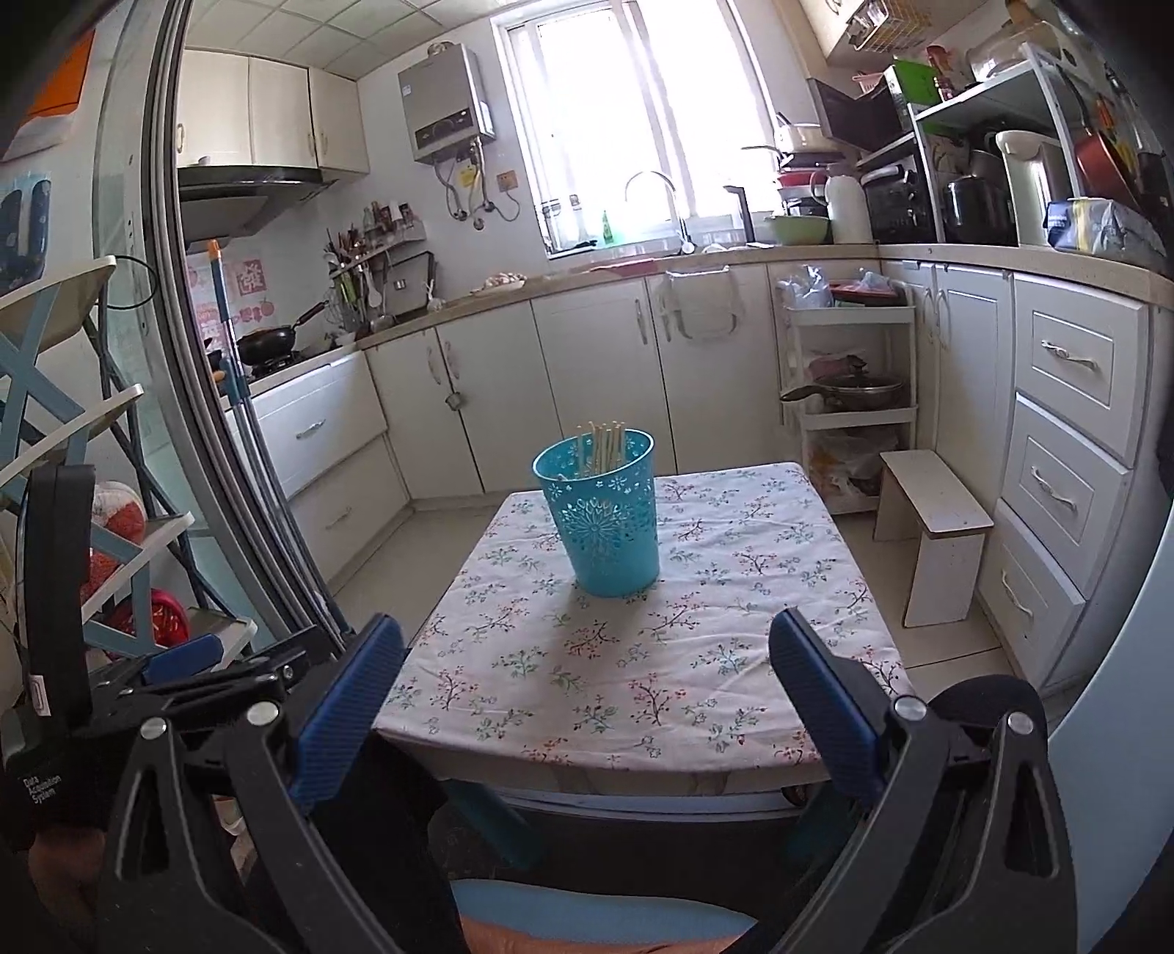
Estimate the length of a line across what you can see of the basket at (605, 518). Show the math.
Real size: about 10.7 cm
Edges: (554, 522), (655, 509)
Size in the image = sqrt((655 - 554)^2 + (522 - 509)^2) = 102 px
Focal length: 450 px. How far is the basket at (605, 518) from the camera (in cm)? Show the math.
Depth = focal length * real size / size in the image = 450 * 10.7 / 102 = 47.2 cm
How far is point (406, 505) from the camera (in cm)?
182.3
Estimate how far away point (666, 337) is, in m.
1.32
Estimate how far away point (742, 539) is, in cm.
54.5
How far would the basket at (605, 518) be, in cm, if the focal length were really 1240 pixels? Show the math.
Depth = focal length * real size / size in the image = 1240 * 10.7 / 102 = 130.1 cm
